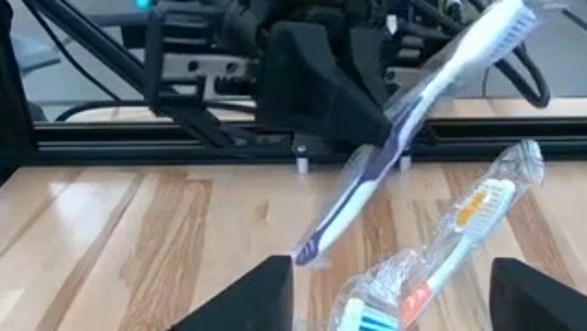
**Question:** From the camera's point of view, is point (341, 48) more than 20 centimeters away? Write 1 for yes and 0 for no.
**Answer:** 1

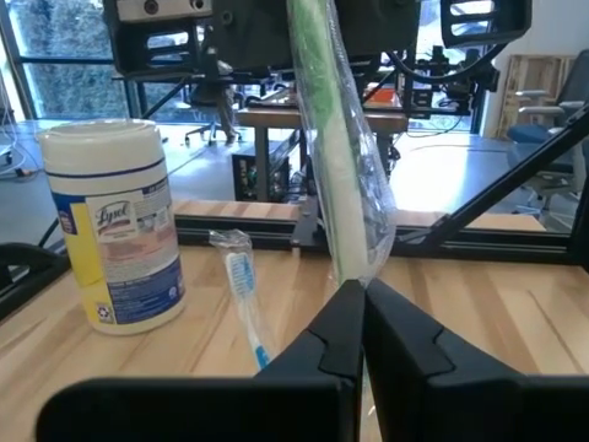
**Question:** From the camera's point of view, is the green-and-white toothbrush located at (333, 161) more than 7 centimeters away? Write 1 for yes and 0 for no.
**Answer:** 1

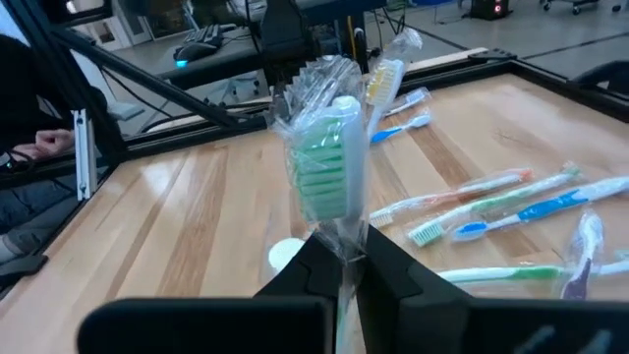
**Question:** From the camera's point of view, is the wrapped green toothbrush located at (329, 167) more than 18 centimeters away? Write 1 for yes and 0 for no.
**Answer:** 0

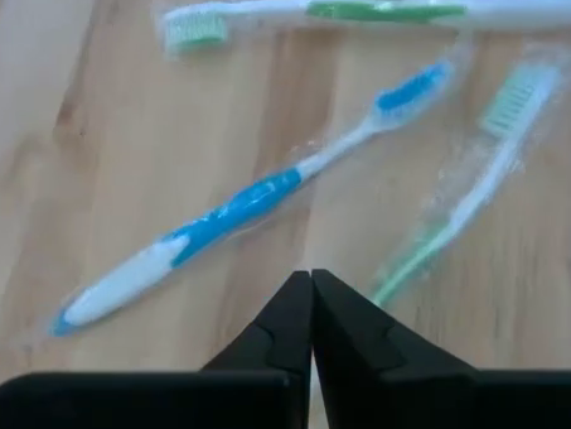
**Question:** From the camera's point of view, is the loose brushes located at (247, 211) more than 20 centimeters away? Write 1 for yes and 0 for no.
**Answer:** 0

